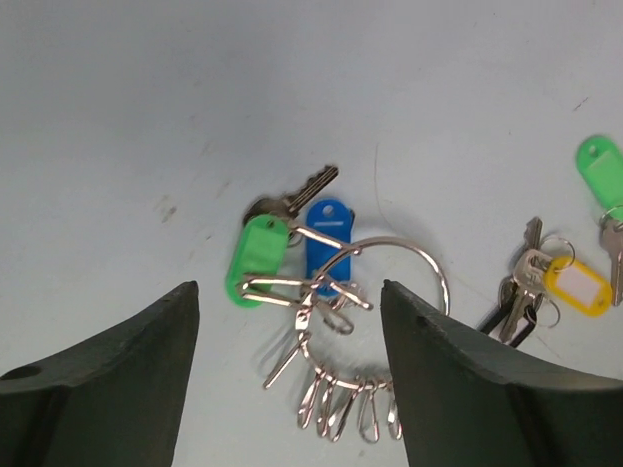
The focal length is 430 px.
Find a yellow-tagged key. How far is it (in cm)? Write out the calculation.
Pixel: (575, 282)
Edges: (568, 303), (590, 269)
Size in the image = sqrt((590 - 568)^2 + (303 - 269)^2) = 40 px
Actual size: about 2.2 cm
Depth = focal length * actual size / size in the image = 430 * 2.2 / 40 = 23.7 cm
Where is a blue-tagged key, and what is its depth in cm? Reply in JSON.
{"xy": [330, 215], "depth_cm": 21.2}
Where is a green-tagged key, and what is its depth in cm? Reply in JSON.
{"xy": [604, 169], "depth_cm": 22.4}
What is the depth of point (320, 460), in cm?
24.3
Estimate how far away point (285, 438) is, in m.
0.237
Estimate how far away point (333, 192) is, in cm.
21.3
